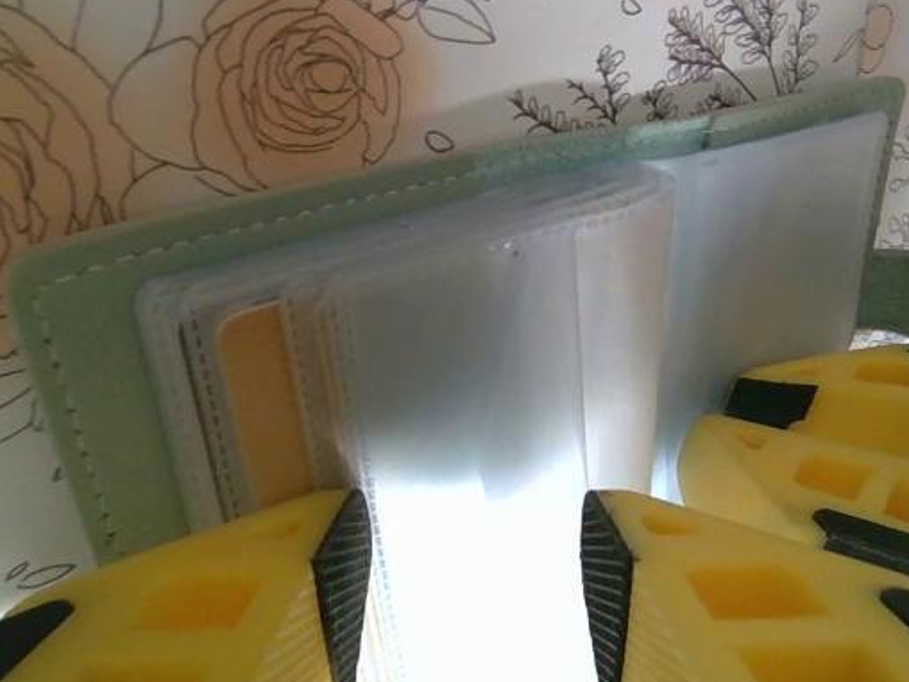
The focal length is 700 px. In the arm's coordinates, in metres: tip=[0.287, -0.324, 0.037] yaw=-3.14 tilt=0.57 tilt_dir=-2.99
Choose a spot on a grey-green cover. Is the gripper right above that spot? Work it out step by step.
Grey-green cover: at (81, 355)
Where the gripper would land: (446, 490)
Error right in the image ≈ -0.041 m
Error up in the image ≈ 0.028 m
Image right, in the arm's axes = (cos(yaw), sin(yaw)) = (cos(-3.14), sin(-3.14)) = (-1.000, -0.002)
Image up, in the arm's axes = (-sin(yaw), cos(yaw)) = (0.002, -1.000)
Move = error right × image right + error up × image up = -0.041 × (-1.000, -0.002) + 0.028 × (0.002, -1.000) = (0.041, -0.028) m
Target = tip + move = (0.287, -0.324) + (0.041, -0.028) = (0.328, -0.352) m
Length of the move = √(0.041² + (-0.028)²) = 0.050 m
Lined up (within 0.02 m)? 0.050 ≥ 0.02, so no
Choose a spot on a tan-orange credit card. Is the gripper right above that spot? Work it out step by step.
Tan-orange credit card: at (263, 410)
Where the gripper would land: (446, 490)
Error right in the image ≈ -0.023 m
Error up in the image ≈ 0.018 m
Image right, in the arm's axes = (cos(yaw), sin(yaw)) = (cos(-3.14), sin(-3.14)) = (-1.000, -0.002)
Image up, in the arm's axes = (-sin(yaw), cos(yaw)) = (0.002, -1.000)
Move = error right × image right + error up × image up = -0.023 × (-1.000, -0.002) + 0.018 × (0.002, -1.000) = (0.023, -0.018) m
Target = tip + move = (0.287, -0.324) + (0.023, -0.018) = (0.310, -0.342) m
Length of the move = √(0.023² + (-0.018)²) = 0.029 m
Lined up (within 0.02 m)? 0.029 ≥ 0.02, so no
